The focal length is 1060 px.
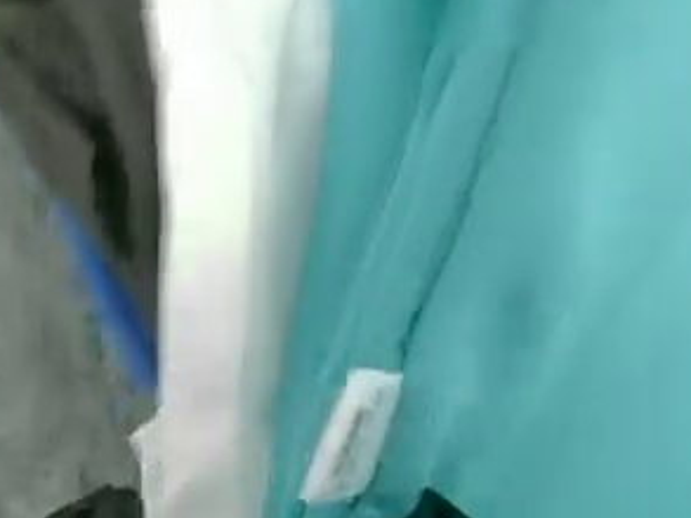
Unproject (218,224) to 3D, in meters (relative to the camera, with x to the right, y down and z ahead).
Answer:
(-0.015, -0.004, 0.129)

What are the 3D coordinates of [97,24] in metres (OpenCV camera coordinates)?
(-0.032, -0.030, 0.138)

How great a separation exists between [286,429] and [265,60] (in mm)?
46

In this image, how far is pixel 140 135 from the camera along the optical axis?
0.139m

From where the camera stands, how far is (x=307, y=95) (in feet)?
0.443

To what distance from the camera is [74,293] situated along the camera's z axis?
0.193 metres

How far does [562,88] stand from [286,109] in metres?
0.038

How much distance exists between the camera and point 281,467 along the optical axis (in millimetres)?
132

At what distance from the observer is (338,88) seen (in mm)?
137

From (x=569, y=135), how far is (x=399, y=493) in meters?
0.052

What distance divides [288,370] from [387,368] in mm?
12

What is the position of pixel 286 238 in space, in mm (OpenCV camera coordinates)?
(-7, -3, 133)

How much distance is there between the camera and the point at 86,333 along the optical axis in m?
0.193

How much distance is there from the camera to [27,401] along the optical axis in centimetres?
19.0

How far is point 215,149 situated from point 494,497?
58 millimetres

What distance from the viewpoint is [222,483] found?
133mm

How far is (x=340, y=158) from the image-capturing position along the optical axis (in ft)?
0.447

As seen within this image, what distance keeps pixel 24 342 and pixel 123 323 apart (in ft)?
0.112
